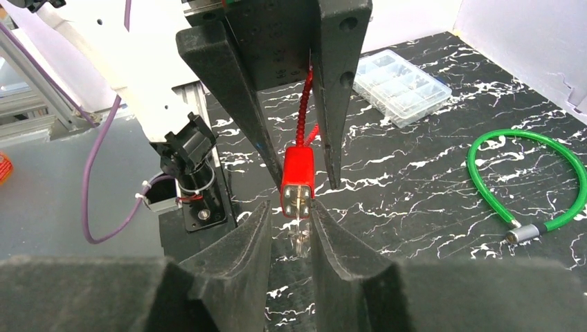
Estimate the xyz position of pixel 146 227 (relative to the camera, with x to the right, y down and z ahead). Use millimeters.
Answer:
(-251, 100, 507)

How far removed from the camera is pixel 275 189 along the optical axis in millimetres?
541

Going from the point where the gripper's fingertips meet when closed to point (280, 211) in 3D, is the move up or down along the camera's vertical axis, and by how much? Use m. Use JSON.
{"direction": "down", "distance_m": 0.054}

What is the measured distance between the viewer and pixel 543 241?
447 mm

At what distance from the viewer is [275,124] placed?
0.65 meters

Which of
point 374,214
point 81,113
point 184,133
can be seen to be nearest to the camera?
point 184,133

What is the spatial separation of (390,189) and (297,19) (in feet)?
1.42

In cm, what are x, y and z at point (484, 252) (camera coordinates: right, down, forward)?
(28.3, 12.5, 44.2)

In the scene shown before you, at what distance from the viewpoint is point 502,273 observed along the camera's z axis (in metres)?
0.03

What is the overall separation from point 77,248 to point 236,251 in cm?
54.0

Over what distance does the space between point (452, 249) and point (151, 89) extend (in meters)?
0.48

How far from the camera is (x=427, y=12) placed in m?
0.81

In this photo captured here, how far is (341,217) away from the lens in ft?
1.62

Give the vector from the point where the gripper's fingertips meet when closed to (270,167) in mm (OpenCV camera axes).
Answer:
(-7, -19, 41)

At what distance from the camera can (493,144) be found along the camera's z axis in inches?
22.52

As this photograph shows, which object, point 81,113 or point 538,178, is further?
point 81,113

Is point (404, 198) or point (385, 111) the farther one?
point (385, 111)

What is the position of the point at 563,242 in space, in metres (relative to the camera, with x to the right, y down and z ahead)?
(0.403, 0.109, 0.443)

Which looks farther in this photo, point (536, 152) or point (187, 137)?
point (536, 152)

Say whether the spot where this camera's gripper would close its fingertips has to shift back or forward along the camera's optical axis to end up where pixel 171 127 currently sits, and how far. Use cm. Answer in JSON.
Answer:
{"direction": "forward", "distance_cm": 26.8}

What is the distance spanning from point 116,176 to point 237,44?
546mm

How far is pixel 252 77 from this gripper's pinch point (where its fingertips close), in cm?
8.3

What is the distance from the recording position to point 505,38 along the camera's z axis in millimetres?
719

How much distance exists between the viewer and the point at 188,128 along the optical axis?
1.433 ft

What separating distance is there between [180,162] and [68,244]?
0.25m

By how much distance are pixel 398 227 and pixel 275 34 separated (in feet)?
1.33

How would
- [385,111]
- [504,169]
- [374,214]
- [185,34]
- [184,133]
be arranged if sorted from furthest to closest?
1. [385,111]
2. [504,169]
3. [374,214]
4. [184,133]
5. [185,34]
